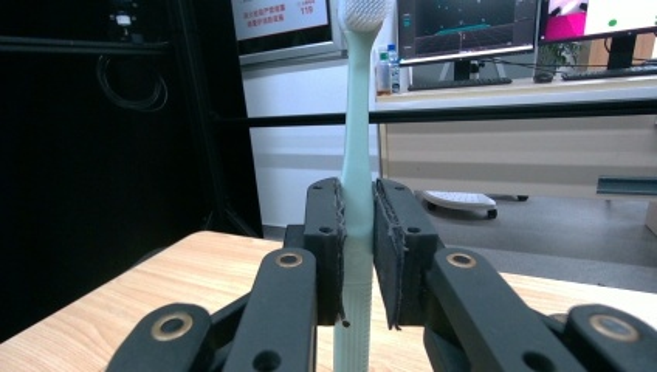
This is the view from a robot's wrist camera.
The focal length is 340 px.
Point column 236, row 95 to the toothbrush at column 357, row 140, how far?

Roughly 61.1in in a straight line.

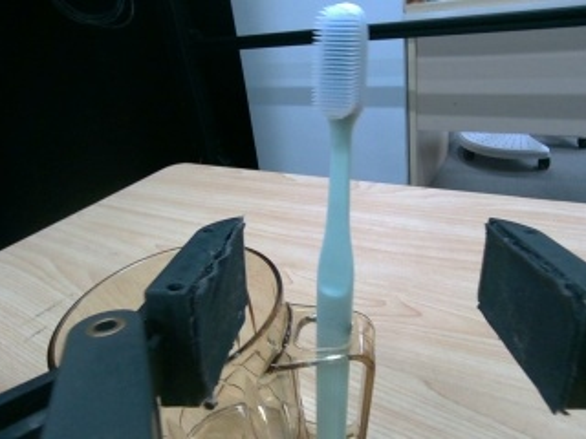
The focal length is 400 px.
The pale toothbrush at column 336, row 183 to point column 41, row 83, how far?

Roughly 53.5in in a straight line.

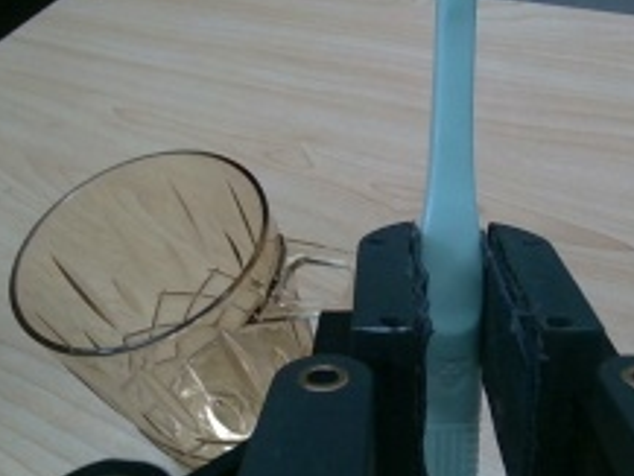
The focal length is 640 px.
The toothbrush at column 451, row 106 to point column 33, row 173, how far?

Roughly 14.2in in a straight line.

